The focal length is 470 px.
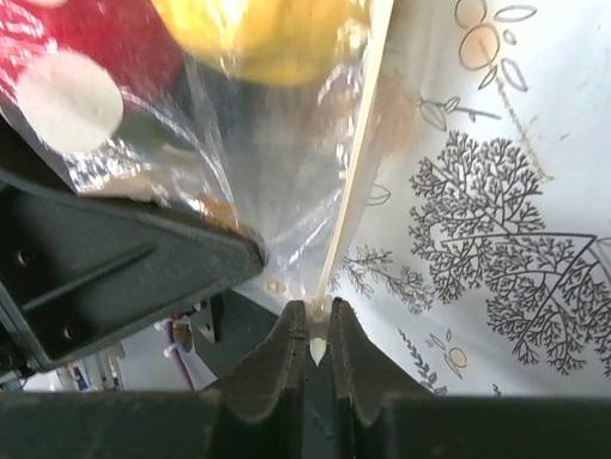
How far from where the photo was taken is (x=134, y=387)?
0.713 m

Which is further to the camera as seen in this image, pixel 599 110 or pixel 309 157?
pixel 309 157

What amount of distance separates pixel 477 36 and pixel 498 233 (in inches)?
2.20

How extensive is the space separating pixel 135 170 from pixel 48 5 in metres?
0.047

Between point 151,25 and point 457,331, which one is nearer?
point 151,25

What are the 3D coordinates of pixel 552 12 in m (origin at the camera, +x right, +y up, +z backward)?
(0.059, 0.052, -0.112)

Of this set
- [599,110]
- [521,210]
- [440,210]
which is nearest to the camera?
[599,110]

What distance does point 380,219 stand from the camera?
179 mm

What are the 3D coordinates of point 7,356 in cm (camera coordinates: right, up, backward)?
(-9.9, -4.2, -15.8)

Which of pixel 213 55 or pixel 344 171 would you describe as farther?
pixel 344 171

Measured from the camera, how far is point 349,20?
12.3 centimetres

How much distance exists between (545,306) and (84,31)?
14.6cm

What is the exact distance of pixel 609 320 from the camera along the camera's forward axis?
11.8 cm

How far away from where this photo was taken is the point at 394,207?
171mm

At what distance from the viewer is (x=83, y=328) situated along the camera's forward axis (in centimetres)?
16.9

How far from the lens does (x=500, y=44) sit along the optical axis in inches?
4.89

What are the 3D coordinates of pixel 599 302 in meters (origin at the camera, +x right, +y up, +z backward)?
(0.077, -0.019, -0.119)

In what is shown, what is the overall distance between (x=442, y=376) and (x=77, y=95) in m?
0.153

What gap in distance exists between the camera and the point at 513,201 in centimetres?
13.2

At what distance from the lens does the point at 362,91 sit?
138 mm

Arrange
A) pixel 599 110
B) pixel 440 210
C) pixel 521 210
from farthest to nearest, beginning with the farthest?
1. pixel 440 210
2. pixel 521 210
3. pixel 599 110

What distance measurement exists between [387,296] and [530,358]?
0.199 ft

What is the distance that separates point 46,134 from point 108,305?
6.0 cm
